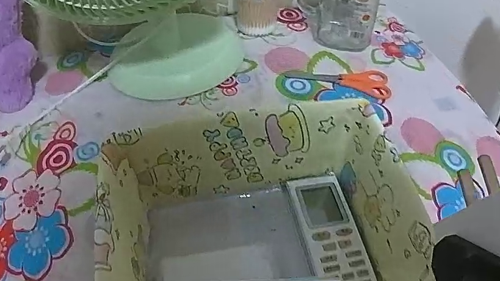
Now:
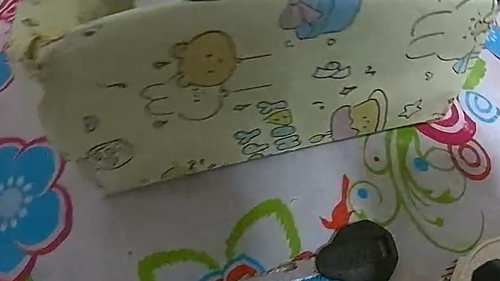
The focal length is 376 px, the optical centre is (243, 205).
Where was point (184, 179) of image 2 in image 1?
out of view
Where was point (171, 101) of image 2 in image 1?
out of view
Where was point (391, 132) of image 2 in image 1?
out of view
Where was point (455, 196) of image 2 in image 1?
out of view
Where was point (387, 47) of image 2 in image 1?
out of view
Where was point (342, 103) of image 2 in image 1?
out of view
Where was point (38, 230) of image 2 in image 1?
out of view
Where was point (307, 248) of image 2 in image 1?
out of view
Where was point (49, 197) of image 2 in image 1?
out of view
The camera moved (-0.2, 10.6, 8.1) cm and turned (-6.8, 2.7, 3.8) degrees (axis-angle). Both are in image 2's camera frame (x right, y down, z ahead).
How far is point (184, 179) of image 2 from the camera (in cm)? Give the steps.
Same point in image 1: out of view, so can't triangulate
Depth ≈ 18.6 cm
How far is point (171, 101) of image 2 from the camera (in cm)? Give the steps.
Same point in image 1: out of view, so can't triangulate
Depth ≈ 12.6 cm
